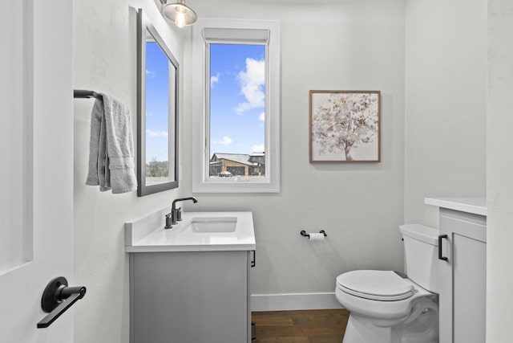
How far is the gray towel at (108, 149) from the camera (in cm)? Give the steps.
Opposite edges: (112, 96), (105, 191)
Real size: about 30.6 cm
Size in pixels = sqrt((112 - 105)^2 + (191 - 96)^2) = 95 px
Focal length: about 290 px
Depth = focal length * real size / size in pixels = 290 * 30.6 / 95 = 93.4 cm
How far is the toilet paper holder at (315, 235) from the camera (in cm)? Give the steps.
Opposite edges: (300, 234), (326, 234)
Real size: about 21.1 cm
Size in pixels = 326 - 300 = 26 px
Depth = focal length * real size / size in pixels = 290 * 21.1 / 26 = 235.3 cm
